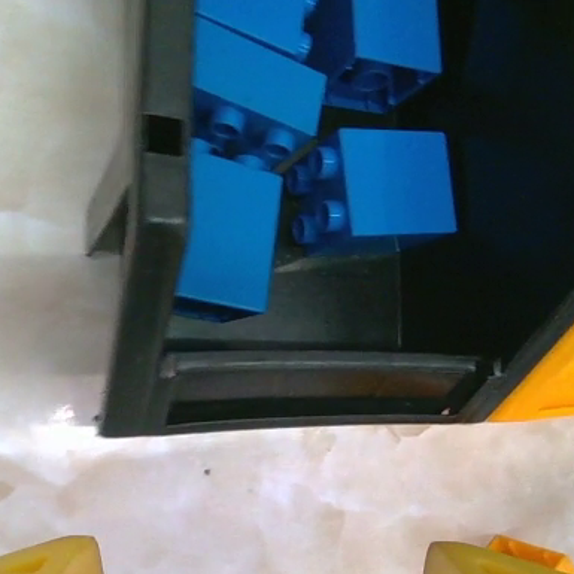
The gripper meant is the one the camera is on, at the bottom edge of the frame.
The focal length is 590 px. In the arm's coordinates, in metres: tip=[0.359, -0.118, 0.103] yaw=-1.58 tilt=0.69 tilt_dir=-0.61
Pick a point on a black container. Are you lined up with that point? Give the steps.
Black container: pixel (425, 334)
Spot straight below the gripper: (134, 496)
Offset right in the image ≈ 0.094 m
Offset up in the image ≈ 0.052 m
Image right, in the arm's axes = (cos(yaw), sin(yaw)) = (cos(-1.58), sin(-1.58)) = (-0.009, -1.000)
Image up, in the arm's axes = (-sin(yaw), cos(yaw)) = (1.000, -0.009)
Move = offset right × image right + offset up × image up = 0.094 × (-0.009, -1.000) + 0.052 × (1.000, -0.009) = (0.051, -0.094) m
Goal = tip + move = (0.359, -0.118) + (0.051, -0.094) = (0.410, -0.212) m
Length of the move = √(0.051² + (-0.094)²) = 0.107 m
Lined up (within 0.02 m)? 0.107 ≥ 0.02, so no
